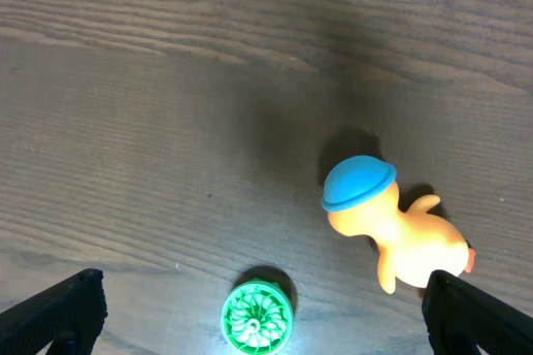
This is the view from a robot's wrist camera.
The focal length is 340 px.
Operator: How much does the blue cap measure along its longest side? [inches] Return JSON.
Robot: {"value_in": 1.9}
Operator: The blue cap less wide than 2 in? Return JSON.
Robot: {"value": true}
